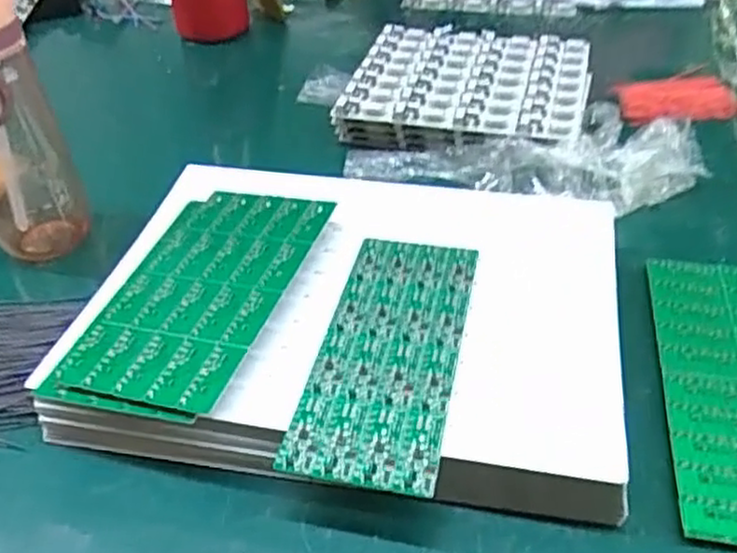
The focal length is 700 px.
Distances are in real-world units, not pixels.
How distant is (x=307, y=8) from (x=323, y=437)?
67.2 centimetres

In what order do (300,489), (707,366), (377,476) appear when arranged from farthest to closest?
1. (707,366)
2. (300,489)
3. (377,476)

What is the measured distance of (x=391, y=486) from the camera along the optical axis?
342 mm

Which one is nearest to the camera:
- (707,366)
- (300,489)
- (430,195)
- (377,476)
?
(377,476)

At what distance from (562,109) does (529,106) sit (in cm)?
2.7

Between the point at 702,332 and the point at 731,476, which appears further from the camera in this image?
the point at 702,332

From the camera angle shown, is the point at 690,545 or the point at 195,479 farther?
the point at 195,479

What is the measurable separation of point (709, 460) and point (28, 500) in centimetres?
37.2

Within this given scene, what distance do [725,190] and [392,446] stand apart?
1.223 ft

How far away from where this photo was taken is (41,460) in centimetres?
40.9

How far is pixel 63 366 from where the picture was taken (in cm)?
39.7

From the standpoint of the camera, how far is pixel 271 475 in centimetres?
39.2

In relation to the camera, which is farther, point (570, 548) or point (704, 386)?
point (704, 386)

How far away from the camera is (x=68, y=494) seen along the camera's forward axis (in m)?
0.391

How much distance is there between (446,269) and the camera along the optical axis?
0.460m

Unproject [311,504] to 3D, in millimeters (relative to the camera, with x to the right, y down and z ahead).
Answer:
(-31, 122, 378)

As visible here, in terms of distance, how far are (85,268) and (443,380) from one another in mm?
302

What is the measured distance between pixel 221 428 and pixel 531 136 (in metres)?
0.352

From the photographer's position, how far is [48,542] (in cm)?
36.9

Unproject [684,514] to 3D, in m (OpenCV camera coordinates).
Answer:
(0.160, 0.120, 0.356)

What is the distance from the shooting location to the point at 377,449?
0.356m

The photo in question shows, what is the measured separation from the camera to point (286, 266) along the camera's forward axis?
445mm

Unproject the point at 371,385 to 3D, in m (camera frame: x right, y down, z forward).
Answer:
(0.002, 0.060, 0.388)
